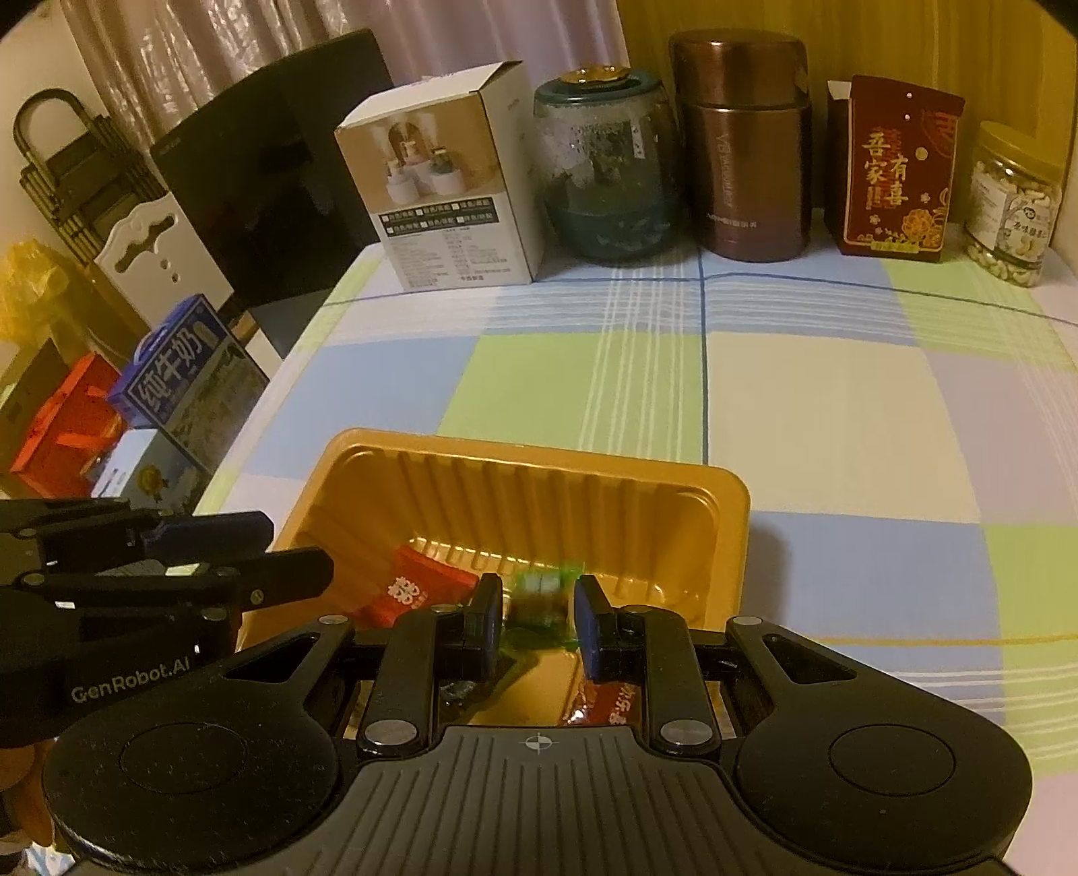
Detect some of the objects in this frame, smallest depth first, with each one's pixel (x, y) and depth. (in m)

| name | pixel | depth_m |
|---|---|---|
| red snack packet | [613, 703] | 0.198 |
| yellow plastic tray | [671, 536] | 0.216 |
| red snack packet | [419, 580] | 0.246 |
| brown metal thermos | [744, 101] | 0.273 |
| glass jar | [609, 165] | 0.335 |
| white cardboard box | [441, 168] | 0.335 |
| black monitor | [259, 172] | 0.540 |
| blue milk carton box | [189, 380] | 0.658 |

